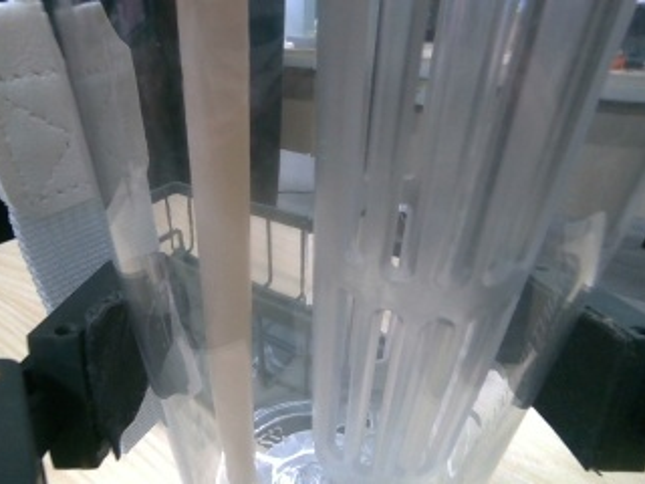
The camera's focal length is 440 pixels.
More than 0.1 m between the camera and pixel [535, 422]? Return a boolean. true
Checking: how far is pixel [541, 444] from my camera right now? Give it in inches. About 10.1 in.
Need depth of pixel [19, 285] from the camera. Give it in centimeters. That's 36.8 cm.
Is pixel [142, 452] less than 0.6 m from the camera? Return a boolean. true
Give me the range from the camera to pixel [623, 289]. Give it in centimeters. The camera is 166.2 cm from pixel [623, 289].
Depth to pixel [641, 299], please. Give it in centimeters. Looks like 160.8 cm.
